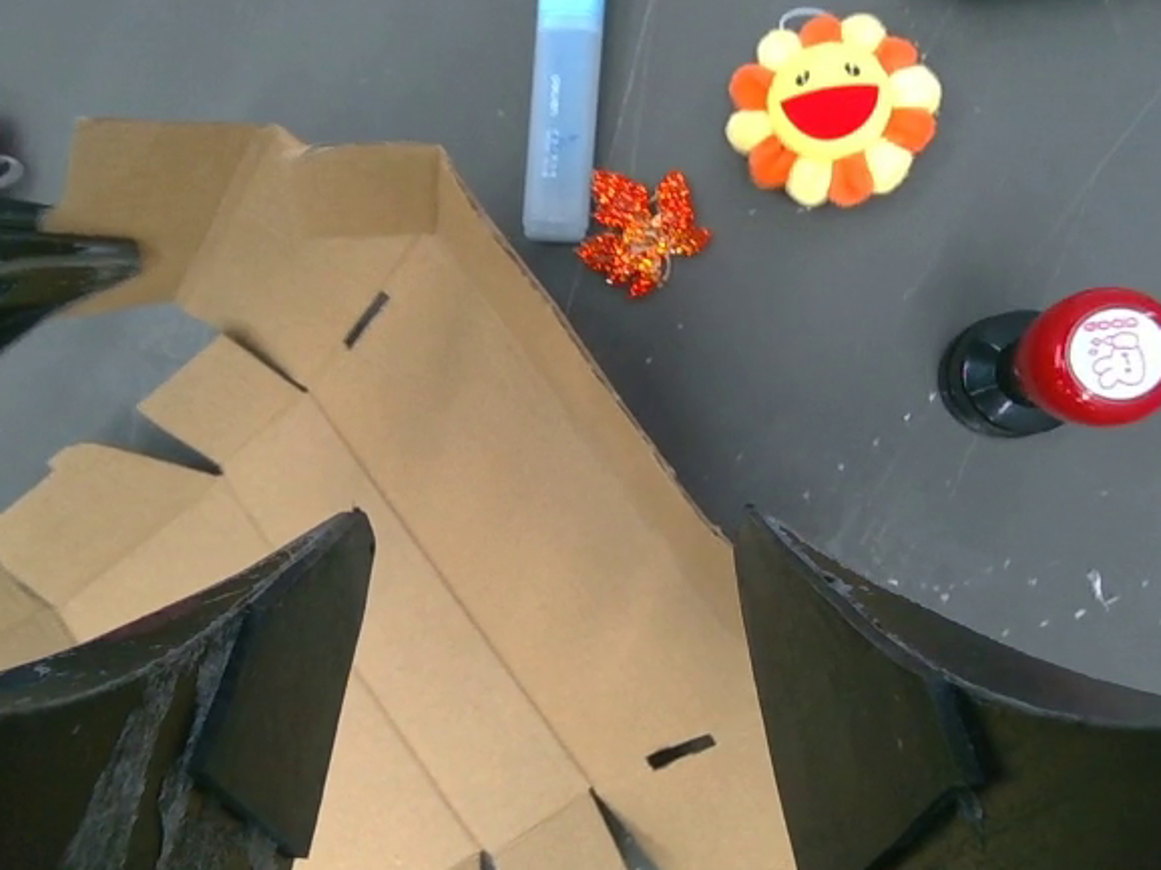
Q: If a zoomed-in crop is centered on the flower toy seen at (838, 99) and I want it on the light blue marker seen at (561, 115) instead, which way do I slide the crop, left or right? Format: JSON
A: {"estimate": "left"}
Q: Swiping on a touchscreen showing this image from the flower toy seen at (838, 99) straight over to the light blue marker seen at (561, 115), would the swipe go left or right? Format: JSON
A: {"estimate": "left"}
